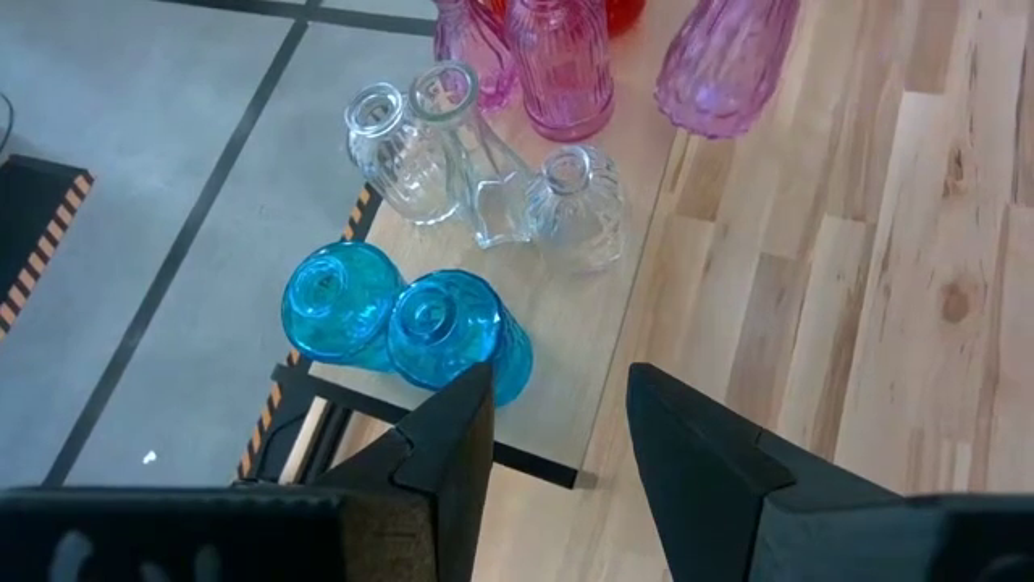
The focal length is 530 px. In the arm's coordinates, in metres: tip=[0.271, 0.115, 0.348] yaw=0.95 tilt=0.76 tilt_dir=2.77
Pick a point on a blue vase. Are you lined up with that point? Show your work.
Blue vase: at (346, 283)
Spot straight below the gripper: (637, 476)
Error right in the picture ≈ -0.133 m
Error up in the picture ≈ 0.086 m
Picture right, in the arm's axes = (cos(yaw), sin(yaw)) = (cos(0.95), sin(0.95)) = (0.582, 0.813)
Picture up, in the arm's axes = (-sin(yaw), cos(yaw)) = (-0.813, 0.582)
Move = error right · picture right + error up · picture up = -0.133 · (0.582, 0.813) + 0.086 · (-0.813, 0.582) = (-0.147, -0.058) m
New position = tip + move = (0.271, 0.115) + (-0.147, -0.058) = (0.124, 0.057) m
Length of the move = √((-0.147)² + (-0.058)²) = 0.158 m
Lined up (within 0.02 m)? 0.158 ≥ 0.02, so no
